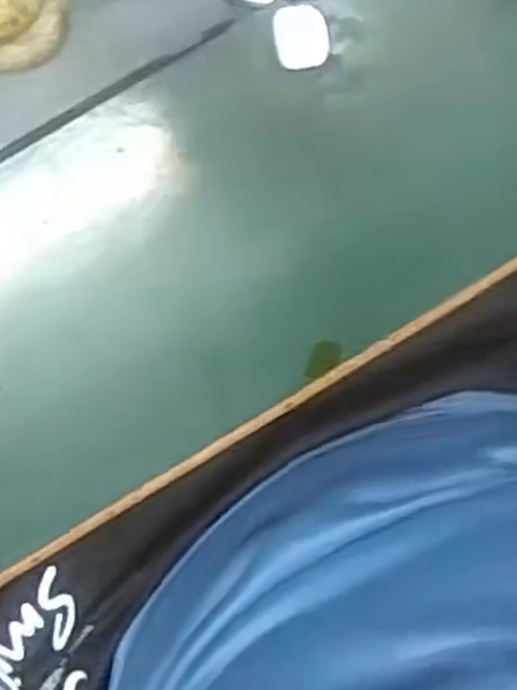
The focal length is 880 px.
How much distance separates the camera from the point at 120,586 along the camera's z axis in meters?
0.468

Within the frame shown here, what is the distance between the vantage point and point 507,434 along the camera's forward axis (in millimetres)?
404

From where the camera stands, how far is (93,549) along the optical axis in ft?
1.575

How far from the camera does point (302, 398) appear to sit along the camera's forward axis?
27.7cm

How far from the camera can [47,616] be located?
0.481m

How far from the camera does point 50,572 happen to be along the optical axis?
0.484 m

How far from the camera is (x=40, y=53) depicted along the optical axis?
0.218 m

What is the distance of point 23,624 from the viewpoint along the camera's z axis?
0.485 metres
